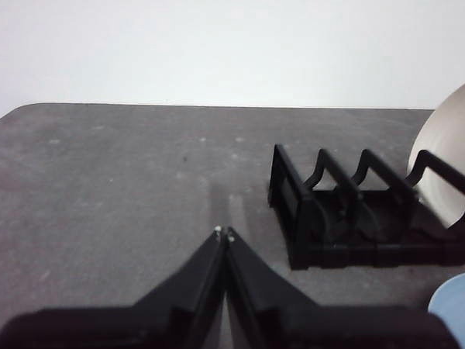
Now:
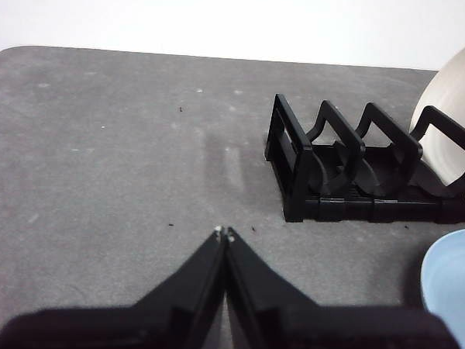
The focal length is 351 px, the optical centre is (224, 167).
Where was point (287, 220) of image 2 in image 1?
[292, 268]
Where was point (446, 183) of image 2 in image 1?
[447, 226]
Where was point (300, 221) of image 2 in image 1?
[305, 269]
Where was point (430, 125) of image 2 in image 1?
[426, 168]
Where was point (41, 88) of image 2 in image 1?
[52, 144]
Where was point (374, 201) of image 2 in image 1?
[377, 246]
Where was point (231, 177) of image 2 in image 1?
[236, 226]
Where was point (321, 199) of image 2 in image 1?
[324, 246]
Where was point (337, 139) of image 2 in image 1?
[337, 184]
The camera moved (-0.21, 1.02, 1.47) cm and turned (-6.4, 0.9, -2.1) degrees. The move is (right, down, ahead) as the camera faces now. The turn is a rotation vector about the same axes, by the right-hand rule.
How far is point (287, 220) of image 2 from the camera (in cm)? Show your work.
Match in image 1: (292, 268)
Lens distortion: small
Without the rotation = (292, 268) rotated by (6.4, -0.9, 2.1) degrees = (282, 229)
Parallax in y = 229 - 220 = 9 px, too small to triangulate
Depth: about 32.1 cm
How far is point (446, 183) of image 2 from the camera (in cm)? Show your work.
Match in image 1: (447, 226)
Lens distortion: small
Without the rotation = (447, 226) rotated by (6.4, -0.9, 2.1) degrees = (435, 194)
Parallax in x = 435 - 446 = -11 px
Pixels from centre = 435 - 224 = 211 px
Depth = (focal length * move right - pixels from centre * move ahead) / parallax = (351 * (-0.21) - 211 * 1.47) / (-11) = (-73.71 - 310.17) / (-11) = -383.88 / (-11) = 34.9 cm
